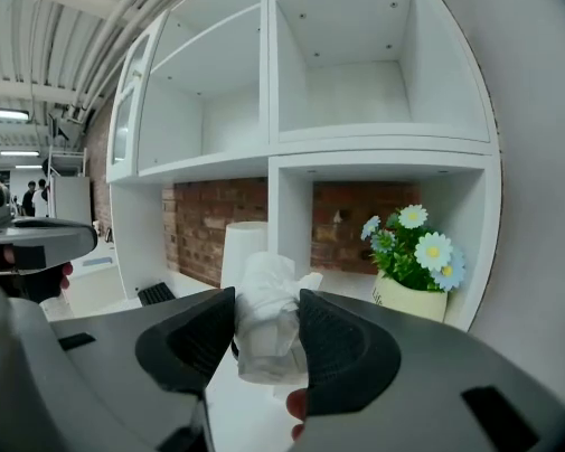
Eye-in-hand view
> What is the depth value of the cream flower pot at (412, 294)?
~18.4 centimetres.
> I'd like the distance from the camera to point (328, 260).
~52.3 centimetres.
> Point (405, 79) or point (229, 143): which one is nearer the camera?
Point (405, 79).
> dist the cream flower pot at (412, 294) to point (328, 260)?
~34.0 centimetres.
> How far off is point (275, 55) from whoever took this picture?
~18.1 centimetres.
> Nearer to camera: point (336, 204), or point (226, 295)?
Point (226, 295).
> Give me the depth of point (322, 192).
~49.4 centimetres.
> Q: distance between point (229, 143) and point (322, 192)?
~34.3 centimetres.
